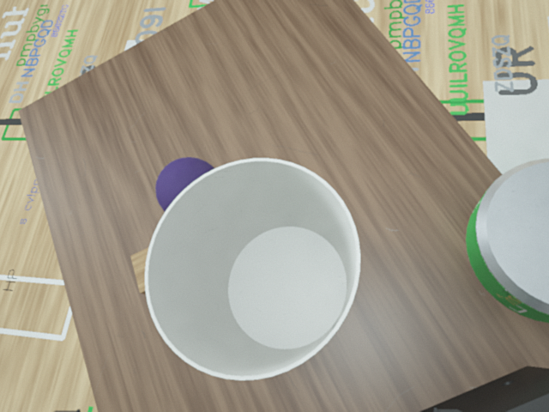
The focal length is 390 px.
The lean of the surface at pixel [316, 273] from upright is 90°.
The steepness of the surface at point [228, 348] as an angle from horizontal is 82°.
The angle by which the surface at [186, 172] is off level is 21°.
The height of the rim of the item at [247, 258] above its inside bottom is 7.6 cm.
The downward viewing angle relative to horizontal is 65°.
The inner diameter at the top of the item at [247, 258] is 9.4 cm.
